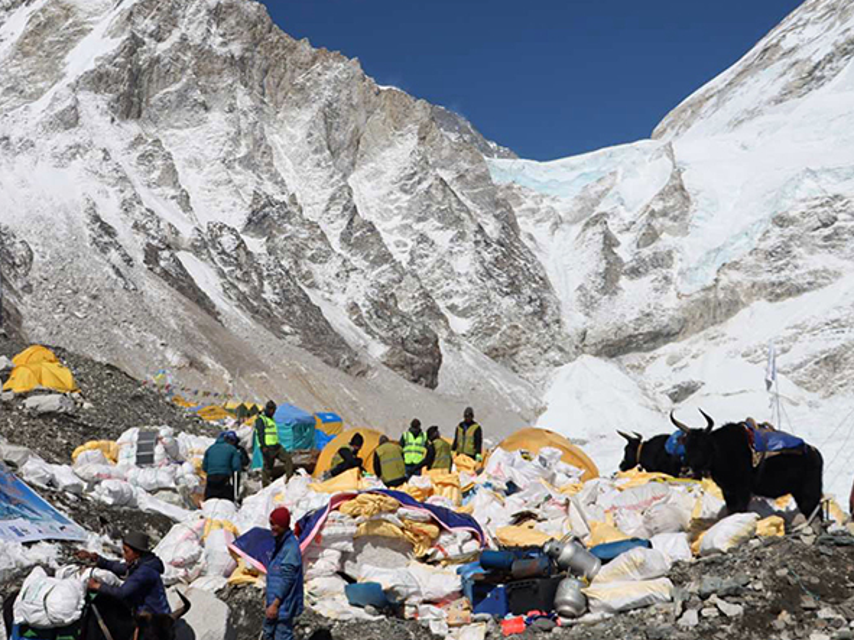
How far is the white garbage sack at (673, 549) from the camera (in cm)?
698.4
